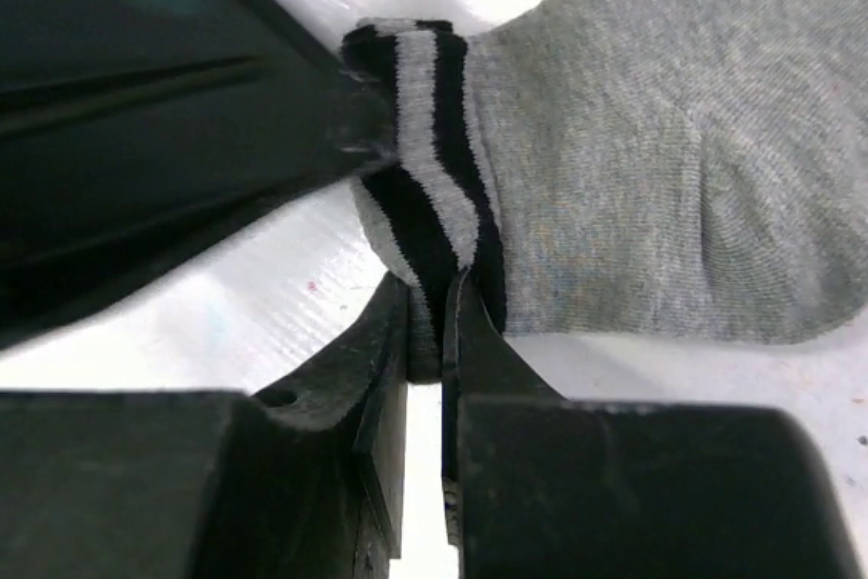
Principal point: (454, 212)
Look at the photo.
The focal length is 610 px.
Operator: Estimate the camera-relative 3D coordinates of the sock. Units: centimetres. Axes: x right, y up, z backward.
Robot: [5.2, 1.4, -13.5]
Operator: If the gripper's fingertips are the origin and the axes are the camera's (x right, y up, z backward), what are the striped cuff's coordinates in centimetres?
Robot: [0.0, 1.6, 0.8]
